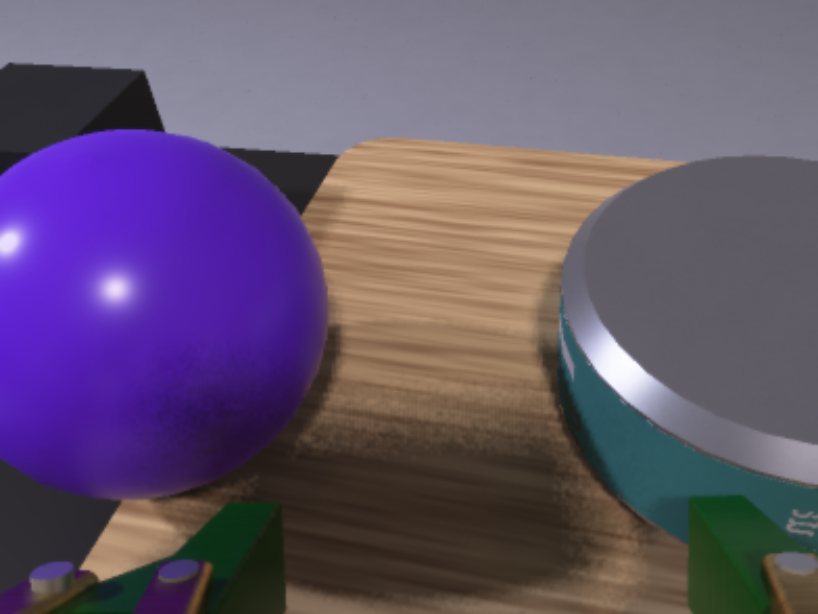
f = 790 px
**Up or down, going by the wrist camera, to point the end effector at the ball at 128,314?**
Up, as the camera sees it.

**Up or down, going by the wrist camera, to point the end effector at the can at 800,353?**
Up, as the camera sees it.

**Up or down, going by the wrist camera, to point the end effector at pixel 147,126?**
Up, as the camera sees it.

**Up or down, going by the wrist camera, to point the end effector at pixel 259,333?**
Up, as the camera sees it.

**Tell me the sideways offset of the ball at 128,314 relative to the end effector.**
Best guess: 5 centimetres to the left.

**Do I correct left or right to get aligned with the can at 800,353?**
right

